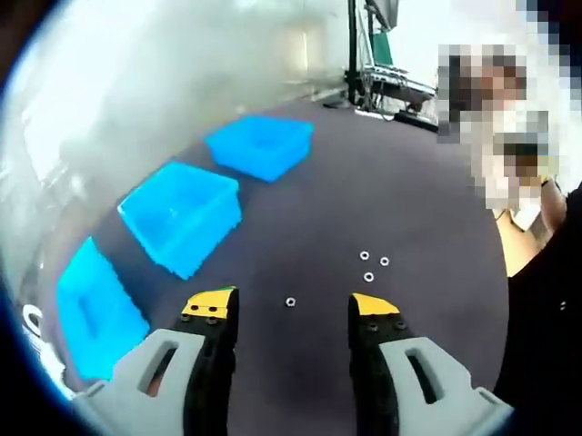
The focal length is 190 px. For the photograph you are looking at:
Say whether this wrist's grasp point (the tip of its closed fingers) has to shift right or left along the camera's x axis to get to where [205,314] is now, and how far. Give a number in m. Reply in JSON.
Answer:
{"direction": "left", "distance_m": 0.039}

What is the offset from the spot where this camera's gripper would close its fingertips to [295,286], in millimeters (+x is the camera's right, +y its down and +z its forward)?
(1, 21, 51)

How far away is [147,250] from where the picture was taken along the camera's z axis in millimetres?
139

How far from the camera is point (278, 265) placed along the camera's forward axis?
0.634 feet

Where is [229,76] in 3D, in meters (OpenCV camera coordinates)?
(-0.202, -0.404, 0.453)

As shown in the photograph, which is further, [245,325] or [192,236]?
[192,236]

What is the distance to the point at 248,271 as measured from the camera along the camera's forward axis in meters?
0.189

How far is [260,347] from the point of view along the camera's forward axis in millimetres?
133

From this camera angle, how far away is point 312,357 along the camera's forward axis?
0.125 m

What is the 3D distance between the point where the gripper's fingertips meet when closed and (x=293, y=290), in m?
0.054

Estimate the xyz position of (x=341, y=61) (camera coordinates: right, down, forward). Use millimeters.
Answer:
(301, -1013, 993)

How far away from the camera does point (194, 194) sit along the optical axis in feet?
0.841

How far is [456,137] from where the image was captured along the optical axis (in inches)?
16.78

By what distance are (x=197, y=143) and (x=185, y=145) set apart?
3.6 cm

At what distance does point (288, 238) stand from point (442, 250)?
0.189m

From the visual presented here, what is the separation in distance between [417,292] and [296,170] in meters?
0.249

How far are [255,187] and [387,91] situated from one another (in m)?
0.548

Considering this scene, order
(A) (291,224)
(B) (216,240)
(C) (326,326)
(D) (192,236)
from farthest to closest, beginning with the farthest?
(A) (291,224), (B) (216,240), (D) (192,236), (C) (326,326)

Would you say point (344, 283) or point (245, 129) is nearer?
point (344, 283)

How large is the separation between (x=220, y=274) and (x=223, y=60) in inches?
22.06

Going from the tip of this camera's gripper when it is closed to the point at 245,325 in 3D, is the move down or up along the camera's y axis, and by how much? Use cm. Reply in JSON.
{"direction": "down", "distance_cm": 5.2}

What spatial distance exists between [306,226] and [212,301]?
15.7 cm

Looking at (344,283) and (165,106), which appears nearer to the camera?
(344,283)

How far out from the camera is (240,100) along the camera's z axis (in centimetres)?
53.5

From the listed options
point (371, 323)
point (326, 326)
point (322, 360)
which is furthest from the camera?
point (326, 326)

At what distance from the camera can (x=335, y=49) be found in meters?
0.870

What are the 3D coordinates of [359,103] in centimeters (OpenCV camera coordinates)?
(20.5, -35.4, 53.9)
